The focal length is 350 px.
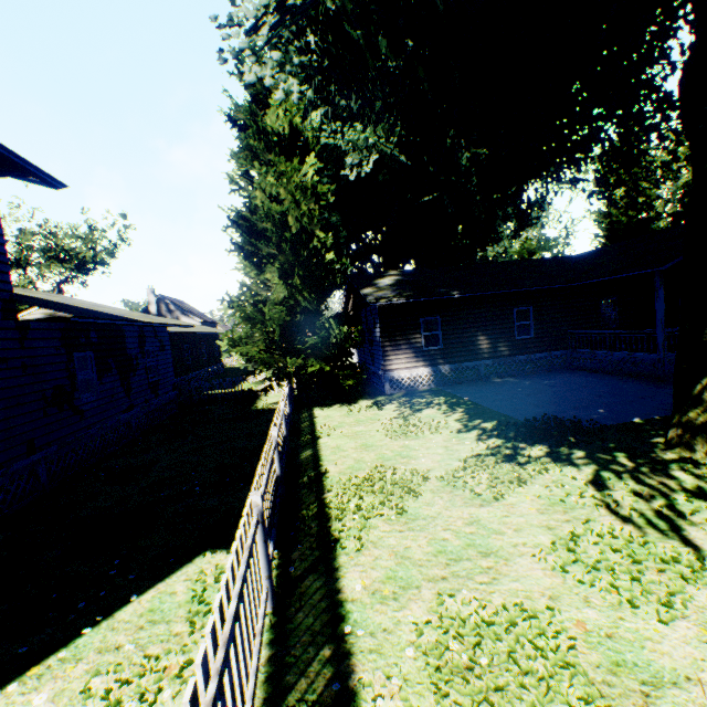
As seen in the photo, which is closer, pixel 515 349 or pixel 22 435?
pixel 22 435

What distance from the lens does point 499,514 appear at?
6.02 m

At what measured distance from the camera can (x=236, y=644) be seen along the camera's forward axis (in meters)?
2.94

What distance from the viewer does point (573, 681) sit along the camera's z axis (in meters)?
3.22

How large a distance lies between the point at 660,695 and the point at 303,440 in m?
9.29

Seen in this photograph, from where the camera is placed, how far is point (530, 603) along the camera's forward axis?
162 inches

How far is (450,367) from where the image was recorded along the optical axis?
17922 millimetres

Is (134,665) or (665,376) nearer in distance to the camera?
(134,665)

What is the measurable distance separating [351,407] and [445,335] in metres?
6.14

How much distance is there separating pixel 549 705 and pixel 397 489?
14.2ft

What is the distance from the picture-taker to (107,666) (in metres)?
3.89

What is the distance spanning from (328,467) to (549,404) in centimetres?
839

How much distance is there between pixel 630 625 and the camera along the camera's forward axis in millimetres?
3709

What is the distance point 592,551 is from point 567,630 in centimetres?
159

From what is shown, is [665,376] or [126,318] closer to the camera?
[126,318]

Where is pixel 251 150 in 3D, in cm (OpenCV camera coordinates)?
(-422, -836, 1459)

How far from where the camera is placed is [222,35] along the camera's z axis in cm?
938

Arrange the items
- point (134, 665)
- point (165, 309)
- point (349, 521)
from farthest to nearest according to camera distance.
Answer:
point (165, 309), point (349, 521), point (134, 665)

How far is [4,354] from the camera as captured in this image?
27.6 ft

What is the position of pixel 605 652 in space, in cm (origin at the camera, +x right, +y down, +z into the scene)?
(247, 292, 346)

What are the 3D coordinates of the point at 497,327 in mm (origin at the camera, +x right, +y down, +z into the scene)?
(7385, -1330, 18109)

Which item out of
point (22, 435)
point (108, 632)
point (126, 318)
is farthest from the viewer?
point (126, 318)

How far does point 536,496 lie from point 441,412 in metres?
6.52
